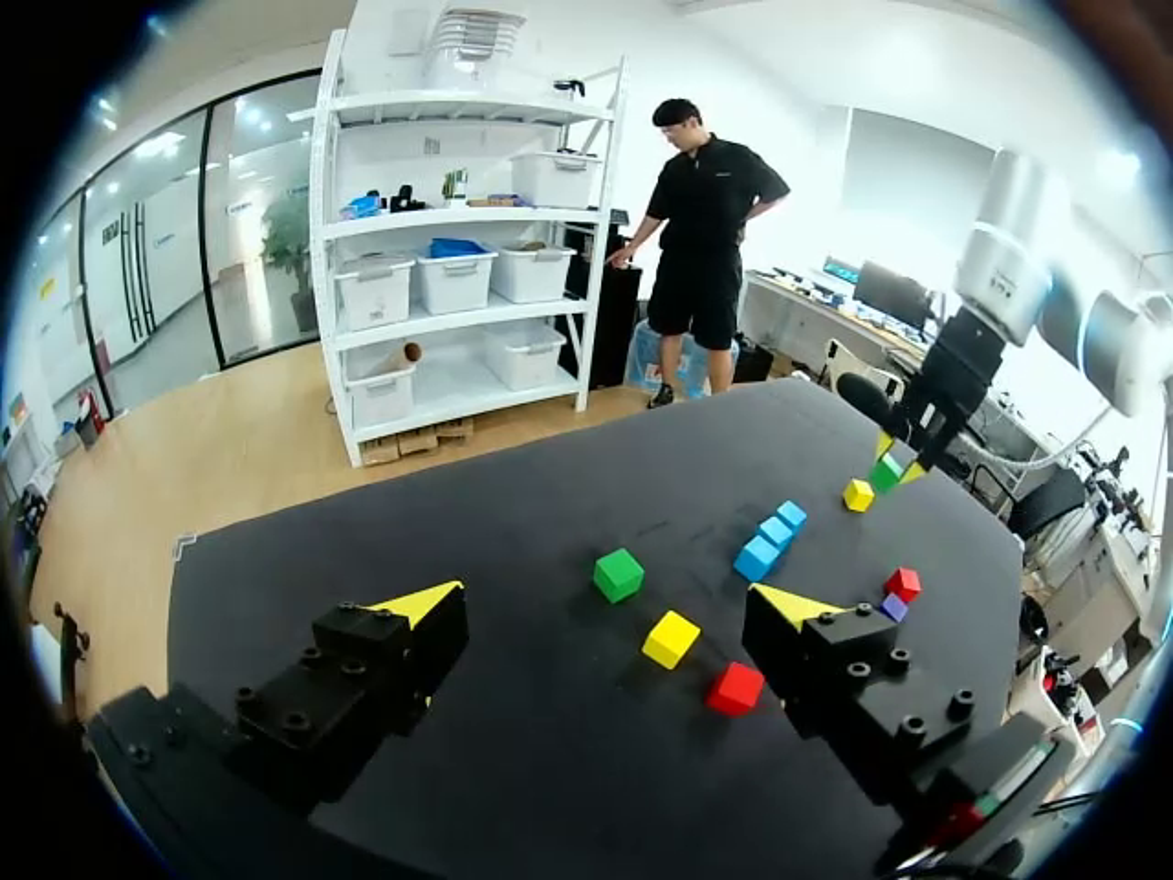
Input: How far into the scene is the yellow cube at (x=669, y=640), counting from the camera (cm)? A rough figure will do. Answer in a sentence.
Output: Along the camera's viewing axis, the yellow cube at (x=669, y=640) is 26 cm out.
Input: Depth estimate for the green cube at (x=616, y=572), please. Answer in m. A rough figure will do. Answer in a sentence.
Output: Along the camera's viewing axis, the green cube at (x=616, y=572) is 0.30 m out.
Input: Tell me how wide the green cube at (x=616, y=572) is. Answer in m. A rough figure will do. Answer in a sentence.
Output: The real-world width of the green cube at (x=616, y=572) is close to 0.04 m.
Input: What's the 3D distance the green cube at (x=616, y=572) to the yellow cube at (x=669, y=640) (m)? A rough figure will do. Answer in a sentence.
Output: Measured in 3D, the distance from the green cube at (x=616, y=572) to the yellow cube at (x=669, y=640) is 0.07 m.
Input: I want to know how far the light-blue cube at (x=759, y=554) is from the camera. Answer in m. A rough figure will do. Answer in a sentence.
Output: From the lens, the light-blue cube at (x=759, y=554) is about 0.33 m away.
